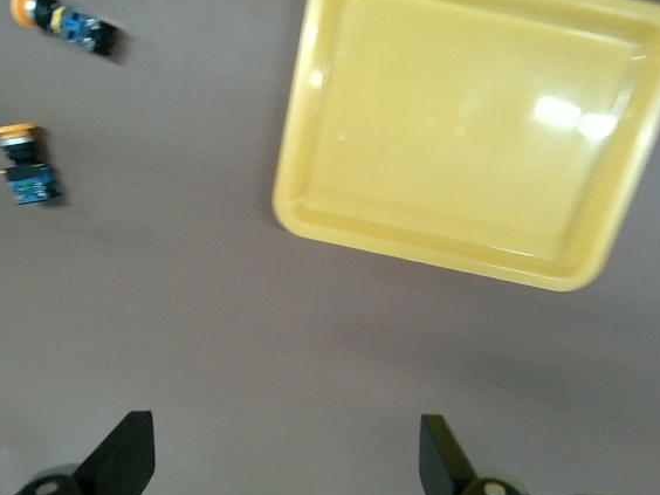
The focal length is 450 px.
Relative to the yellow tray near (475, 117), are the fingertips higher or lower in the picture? lower
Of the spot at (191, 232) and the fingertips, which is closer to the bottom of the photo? the fingertips
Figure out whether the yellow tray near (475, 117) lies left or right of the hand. right
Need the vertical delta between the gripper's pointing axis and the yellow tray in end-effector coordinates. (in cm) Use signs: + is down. -16.5
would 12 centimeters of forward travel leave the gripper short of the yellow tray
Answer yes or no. yes
